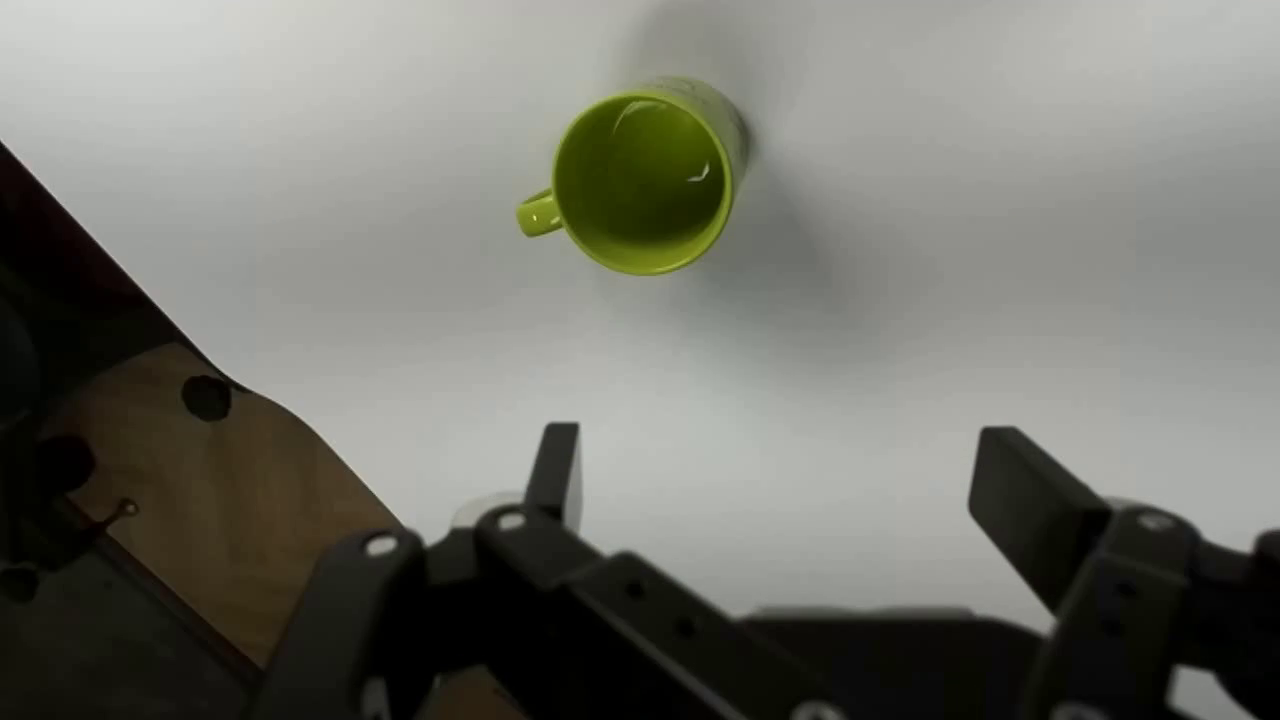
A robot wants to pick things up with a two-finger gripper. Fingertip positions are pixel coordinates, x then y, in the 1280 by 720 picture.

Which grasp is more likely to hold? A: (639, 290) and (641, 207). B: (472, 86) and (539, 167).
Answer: A

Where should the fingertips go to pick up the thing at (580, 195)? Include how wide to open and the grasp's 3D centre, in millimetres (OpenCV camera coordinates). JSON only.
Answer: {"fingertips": [[561, 74], [633, 153]], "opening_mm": 49, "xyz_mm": [-22, -119, 349]}

